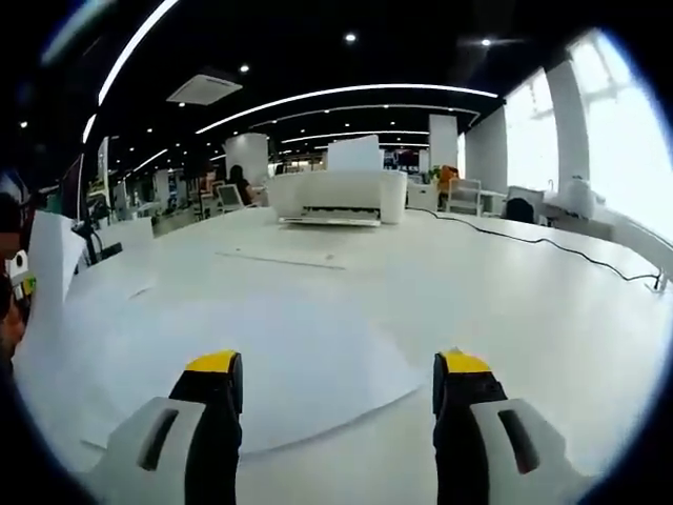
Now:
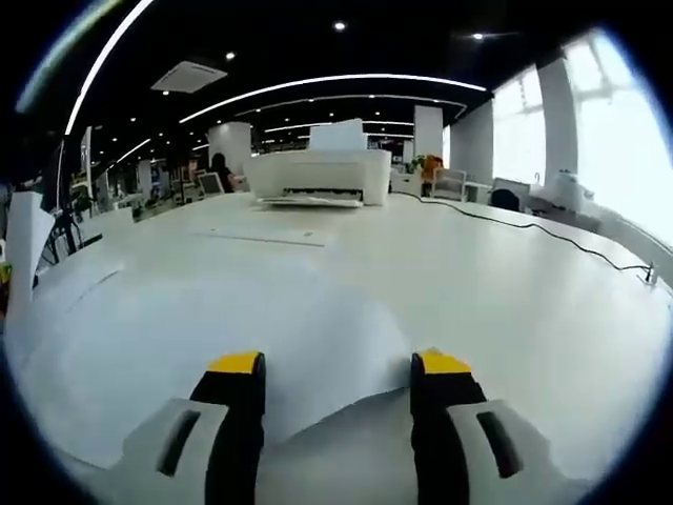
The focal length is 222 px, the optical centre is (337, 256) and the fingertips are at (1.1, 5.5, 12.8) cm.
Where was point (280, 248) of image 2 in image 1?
[301, 271]
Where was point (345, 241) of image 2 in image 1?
[364, 263]
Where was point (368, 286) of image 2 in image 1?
[385, 309]
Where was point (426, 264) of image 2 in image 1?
[439, 286]
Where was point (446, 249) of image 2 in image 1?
[458, 270]
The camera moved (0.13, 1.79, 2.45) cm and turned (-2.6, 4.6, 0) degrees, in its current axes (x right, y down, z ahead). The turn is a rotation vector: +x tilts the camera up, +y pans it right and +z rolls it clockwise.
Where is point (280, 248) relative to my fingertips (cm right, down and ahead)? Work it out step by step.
In image 1: (301, 271)
Lens distortion: small
Without the rotation = (301, 271) rotated by (2.6, -4.6, 0) degrees = (283, 261)
Disparity in y = 261 - 248 = 13 px
Pixels from centre = 261 - 256 = 5 px
Depth = (focal length * move down - pixels from centre * move ahead) / disparity = (222 * 1.79 - 5 * 2.45) / 13 = (397.38 - 12.25) / 13 = 385.13 / 13 = 29.6 cm
Right of the camera ~ -7.8 cm
Down from the camera ~ -1.0 cm
From the fingertips = (right, down, depth) - fingertips = (-7.8, -1.0, 29.6) - (1.1, 5.5, 12.8) = (-8.9, -6.5, 16.8) cm
Between the fingers? no
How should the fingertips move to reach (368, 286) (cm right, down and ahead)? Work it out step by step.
In image 1: (385, 309)
Lens distortion: too large to triangulate
Depth by eye ~ 20.2 cm
Right of the camera = (x - centre x) * depth / focal length = (368 - 337) * 20.2 / 222 = 2.8 cm
Down from the camera = (y - centre y) * depth / focal length = (286 - 256) * 20.2 / 222 = 2.7 cm
From the fingertips = (right, down, depth) - fingertips = (2.8, 2.7, 20.2) - (1.1, 5.5, 12.8) = (1.7, -2.8, 7.4) cm
Between the fingers? no
